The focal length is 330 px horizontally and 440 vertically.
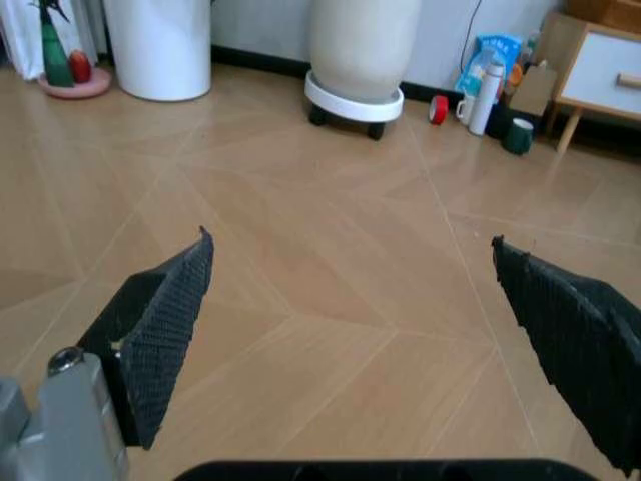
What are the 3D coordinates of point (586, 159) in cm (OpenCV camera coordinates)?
(122.1, -28.2, 145.5)

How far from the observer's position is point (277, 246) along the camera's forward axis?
75.9 cm

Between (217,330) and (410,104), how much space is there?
1355mm

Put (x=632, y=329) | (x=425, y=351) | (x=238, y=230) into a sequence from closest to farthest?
(x=632, y=329)
(x=425, y=351)
(x=238, y=230)

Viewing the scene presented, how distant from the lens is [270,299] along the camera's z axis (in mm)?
651

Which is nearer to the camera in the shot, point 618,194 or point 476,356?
point 476,356

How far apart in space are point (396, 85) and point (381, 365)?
0.868 meters

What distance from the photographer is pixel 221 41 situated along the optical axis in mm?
1579

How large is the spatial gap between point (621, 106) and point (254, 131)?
1498 mm

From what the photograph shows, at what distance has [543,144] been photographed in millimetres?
1496

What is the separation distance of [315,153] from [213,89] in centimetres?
56.5

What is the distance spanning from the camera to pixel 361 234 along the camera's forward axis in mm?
834

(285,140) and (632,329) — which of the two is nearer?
(632,329)

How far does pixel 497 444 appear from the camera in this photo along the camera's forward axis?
52.0 cm

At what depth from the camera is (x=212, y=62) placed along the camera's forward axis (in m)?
1.599

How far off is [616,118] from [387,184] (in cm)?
149.1

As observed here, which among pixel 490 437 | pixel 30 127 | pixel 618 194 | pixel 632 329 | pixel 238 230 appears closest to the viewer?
pixel 632 329

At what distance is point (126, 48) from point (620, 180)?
1.978 m

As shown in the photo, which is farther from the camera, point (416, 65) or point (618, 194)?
point (416, 65)

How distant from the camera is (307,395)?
528 millimetres

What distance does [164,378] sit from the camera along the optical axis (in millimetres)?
85

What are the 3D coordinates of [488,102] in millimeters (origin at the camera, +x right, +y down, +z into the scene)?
(733, -453, 1385)

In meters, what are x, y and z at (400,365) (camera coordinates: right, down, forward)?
(0.150, 0.169, 0.593)
